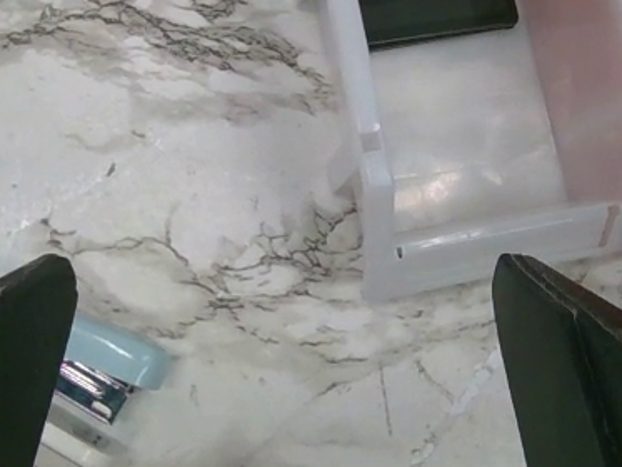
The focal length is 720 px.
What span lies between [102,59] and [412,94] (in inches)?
5.62

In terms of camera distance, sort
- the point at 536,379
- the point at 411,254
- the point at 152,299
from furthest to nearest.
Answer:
the point at 152,299 > the point at 411,254 > the point at 536,379

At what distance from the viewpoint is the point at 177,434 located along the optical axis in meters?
0.31

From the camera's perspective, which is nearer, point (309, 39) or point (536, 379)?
point (536, 379)

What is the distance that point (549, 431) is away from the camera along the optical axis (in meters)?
0.12

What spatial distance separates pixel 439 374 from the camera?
32.6cm

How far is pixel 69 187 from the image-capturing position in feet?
1.04

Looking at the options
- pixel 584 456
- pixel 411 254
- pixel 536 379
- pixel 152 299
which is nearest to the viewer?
pixel 584 456

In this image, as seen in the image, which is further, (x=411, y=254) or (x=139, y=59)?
(x=139, y=59)

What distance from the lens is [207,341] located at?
31.7 cm

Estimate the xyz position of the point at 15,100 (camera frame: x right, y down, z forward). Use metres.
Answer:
(-0.130, -0.059, 0.317)

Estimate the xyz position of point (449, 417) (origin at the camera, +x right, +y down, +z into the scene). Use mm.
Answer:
(61, 81, 325)

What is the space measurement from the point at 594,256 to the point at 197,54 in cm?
20.7

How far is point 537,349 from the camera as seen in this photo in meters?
0.12

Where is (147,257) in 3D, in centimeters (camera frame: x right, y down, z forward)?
(-7.1, 1.0, 31.7)

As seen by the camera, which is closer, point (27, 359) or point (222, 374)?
point (27, 359)

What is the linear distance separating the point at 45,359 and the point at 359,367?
0.20 metres

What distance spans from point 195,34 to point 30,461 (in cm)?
23.7

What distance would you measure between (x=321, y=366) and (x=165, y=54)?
6.15 inches

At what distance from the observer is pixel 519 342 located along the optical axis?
0.14m

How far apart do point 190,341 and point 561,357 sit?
0.22m

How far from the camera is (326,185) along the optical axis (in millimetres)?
328

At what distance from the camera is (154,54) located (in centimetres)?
32.5
